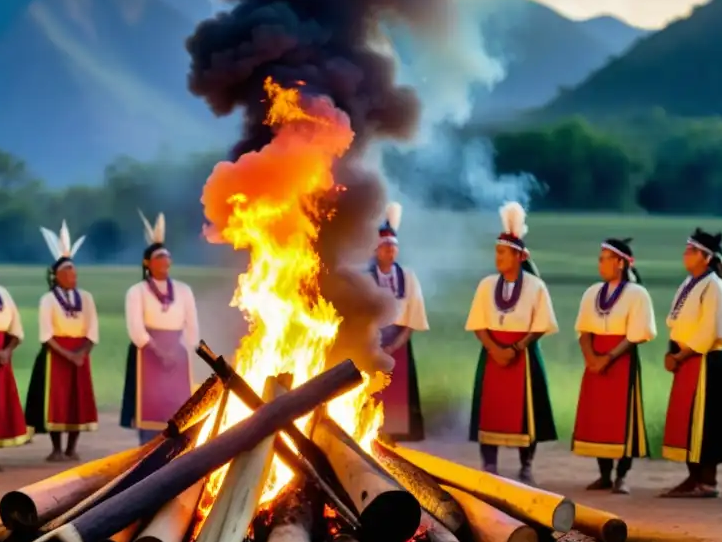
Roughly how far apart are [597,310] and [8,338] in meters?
4.58

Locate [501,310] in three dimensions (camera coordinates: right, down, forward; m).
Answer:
(1.04, 0.29, 9.98)

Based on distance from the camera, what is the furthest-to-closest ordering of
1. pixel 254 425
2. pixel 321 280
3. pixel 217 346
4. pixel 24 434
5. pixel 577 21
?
pixel 577 21 → pixel 217 346 → pixel 24 434 → pixel 321 280 → pixel 254 425

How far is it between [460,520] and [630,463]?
299 cm

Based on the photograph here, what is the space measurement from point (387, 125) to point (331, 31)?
764 mm

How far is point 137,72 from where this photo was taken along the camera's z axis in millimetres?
25666

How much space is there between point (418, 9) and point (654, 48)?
12.2 m

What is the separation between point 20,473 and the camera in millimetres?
10435

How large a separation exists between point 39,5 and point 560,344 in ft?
45.6

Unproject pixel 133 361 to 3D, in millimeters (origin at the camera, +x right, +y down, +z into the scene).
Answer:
(-1904, 757, 11248)

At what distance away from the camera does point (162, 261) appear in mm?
11020

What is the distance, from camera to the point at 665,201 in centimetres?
1825

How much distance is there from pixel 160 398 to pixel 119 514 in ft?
15.0

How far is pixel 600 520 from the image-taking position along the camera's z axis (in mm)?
7501

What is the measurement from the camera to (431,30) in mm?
8702

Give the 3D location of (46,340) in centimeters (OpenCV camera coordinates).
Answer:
(-260, 57, 1112)

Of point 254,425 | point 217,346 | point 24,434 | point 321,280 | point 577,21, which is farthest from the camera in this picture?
point 577,21

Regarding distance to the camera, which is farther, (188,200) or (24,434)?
(188,200)

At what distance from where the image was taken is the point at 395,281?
38.0 ft

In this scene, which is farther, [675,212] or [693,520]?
[675,212]

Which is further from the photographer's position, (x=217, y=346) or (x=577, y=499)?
(x=217, y=346)

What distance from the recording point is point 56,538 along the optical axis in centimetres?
629

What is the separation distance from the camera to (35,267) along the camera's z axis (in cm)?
1927
